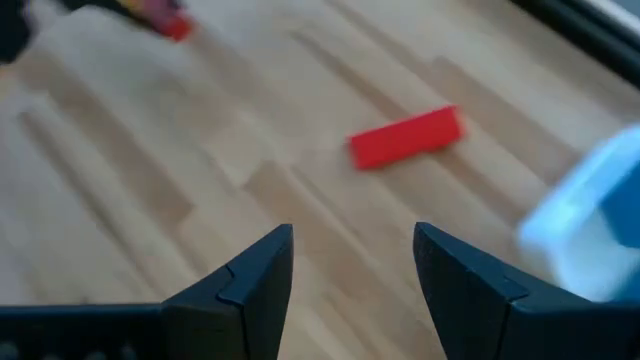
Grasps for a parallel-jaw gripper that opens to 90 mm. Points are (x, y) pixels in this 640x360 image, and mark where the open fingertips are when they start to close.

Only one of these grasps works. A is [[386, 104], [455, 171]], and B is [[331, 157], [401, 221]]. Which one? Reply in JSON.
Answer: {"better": "A", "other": "slips"}

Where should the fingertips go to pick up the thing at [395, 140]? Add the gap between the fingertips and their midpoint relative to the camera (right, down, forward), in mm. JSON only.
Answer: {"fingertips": [[395, 113], [413, 169]], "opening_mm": 51, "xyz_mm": [67, -34, 275]}

